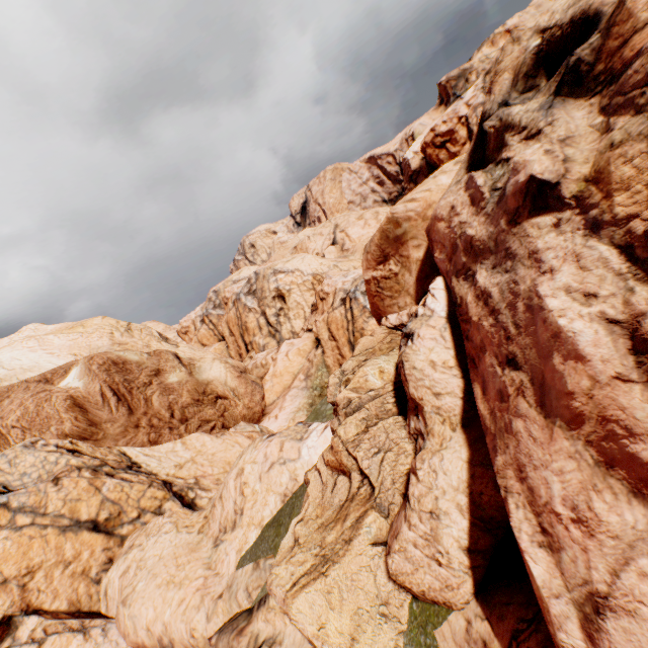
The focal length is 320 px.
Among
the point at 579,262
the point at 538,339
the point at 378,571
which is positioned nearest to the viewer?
the point at 579,262

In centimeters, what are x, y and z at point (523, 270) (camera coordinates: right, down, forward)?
(253, -67, 410)

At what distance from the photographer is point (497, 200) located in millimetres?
4820

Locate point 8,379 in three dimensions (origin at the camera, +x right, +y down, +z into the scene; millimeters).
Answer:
(-26359, 4612, 27078)

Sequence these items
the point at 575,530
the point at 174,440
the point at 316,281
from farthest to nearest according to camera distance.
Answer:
the point at 316,281
the point at 174,440
the point at 575,530

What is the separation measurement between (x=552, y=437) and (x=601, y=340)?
108cm

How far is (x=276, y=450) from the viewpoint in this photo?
41.2 feet

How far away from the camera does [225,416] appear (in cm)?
2586

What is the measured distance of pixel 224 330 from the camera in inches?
2178

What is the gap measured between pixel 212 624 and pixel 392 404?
27.6 ft

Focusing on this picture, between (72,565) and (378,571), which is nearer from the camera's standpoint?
(378,571)

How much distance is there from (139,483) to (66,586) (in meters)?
4.46

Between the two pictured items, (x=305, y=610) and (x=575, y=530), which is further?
(x=305, y=610)

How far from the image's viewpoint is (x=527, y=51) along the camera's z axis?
522 centimetres

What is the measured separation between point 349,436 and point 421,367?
274cm

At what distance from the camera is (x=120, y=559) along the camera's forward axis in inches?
514

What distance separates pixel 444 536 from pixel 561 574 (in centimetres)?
205

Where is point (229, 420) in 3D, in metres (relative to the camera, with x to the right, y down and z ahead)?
(-7.63, 7.80, 26.12)

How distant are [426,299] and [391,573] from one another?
4.92 metres

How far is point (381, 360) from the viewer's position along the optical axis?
25.8 ft

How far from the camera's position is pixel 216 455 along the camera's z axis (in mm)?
21656

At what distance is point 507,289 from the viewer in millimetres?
4266

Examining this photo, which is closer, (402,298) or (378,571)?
(378,571)
